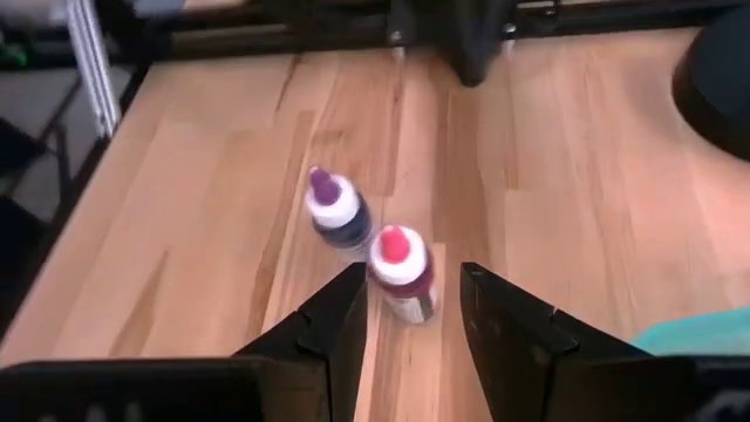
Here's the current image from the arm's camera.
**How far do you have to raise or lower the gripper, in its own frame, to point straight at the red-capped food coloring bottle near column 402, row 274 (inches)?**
1.5 inches down

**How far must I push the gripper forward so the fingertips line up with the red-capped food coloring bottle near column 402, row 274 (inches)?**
about 2.7 inches

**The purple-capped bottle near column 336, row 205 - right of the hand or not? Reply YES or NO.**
NO

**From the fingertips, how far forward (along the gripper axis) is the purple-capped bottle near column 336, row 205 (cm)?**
about 10.0 centimetres

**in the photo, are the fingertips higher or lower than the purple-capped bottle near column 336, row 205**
lower

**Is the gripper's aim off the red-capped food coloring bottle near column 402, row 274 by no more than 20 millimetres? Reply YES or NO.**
NO

